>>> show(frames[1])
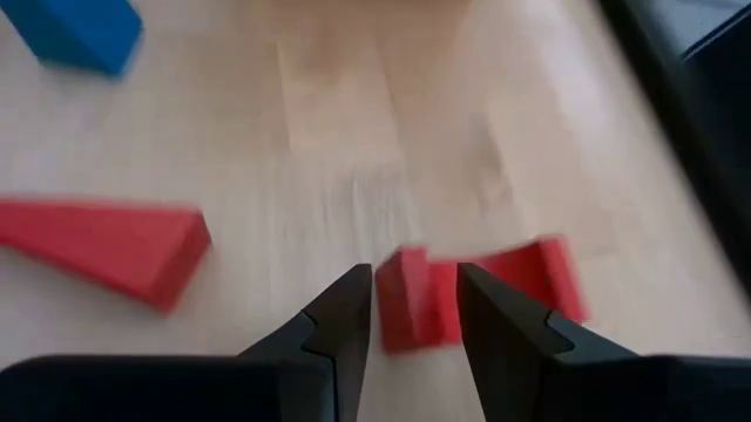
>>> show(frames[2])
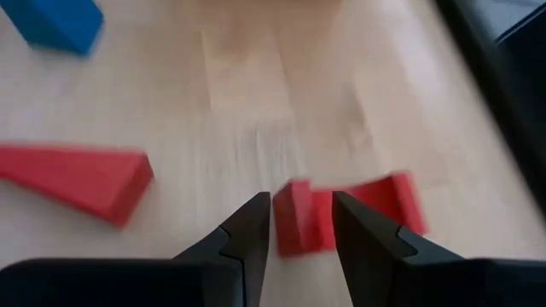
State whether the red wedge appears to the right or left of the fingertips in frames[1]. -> left
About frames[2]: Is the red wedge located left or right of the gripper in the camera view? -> left
